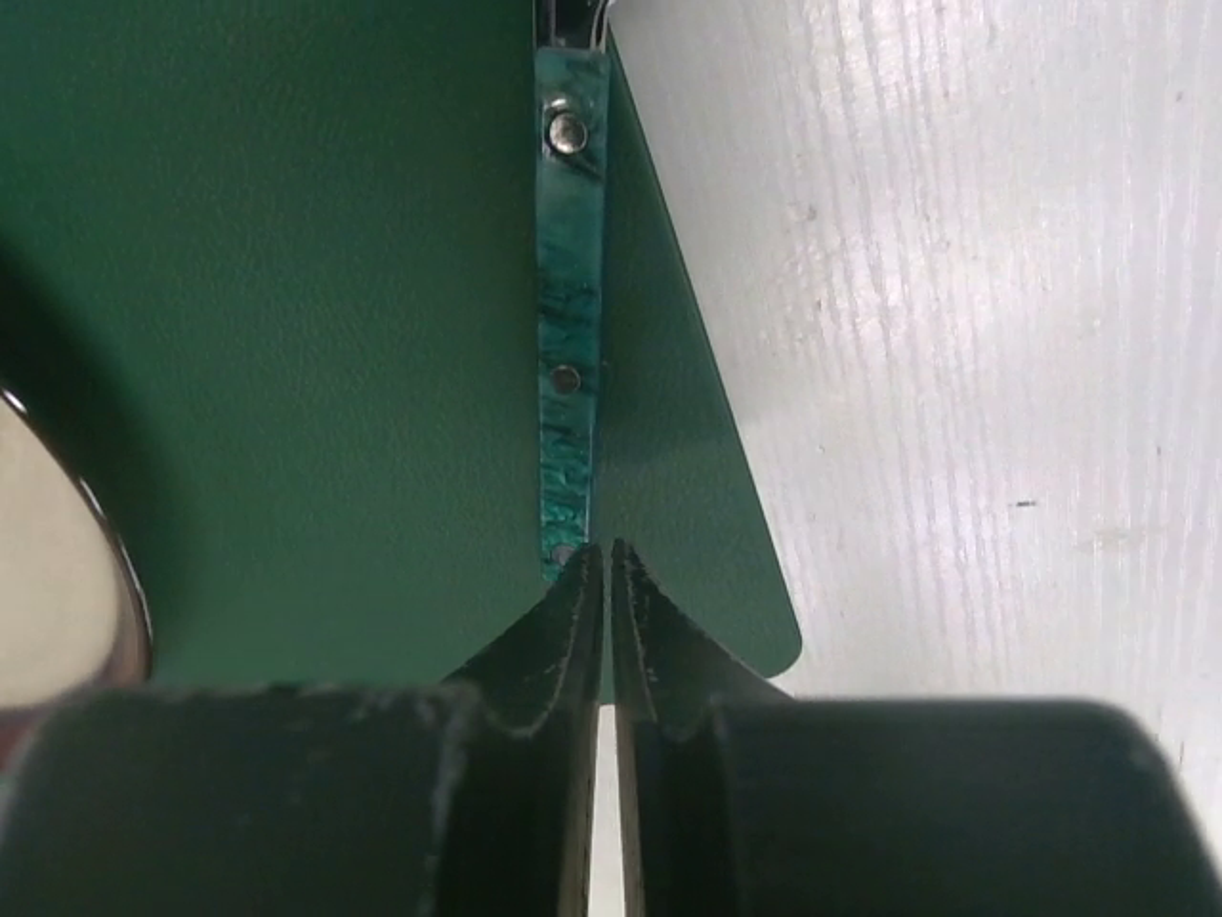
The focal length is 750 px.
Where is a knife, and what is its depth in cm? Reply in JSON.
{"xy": [571, 306], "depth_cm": 14.2}
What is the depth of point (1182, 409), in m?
0.149
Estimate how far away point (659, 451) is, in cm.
16.6
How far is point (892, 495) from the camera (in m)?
0.167
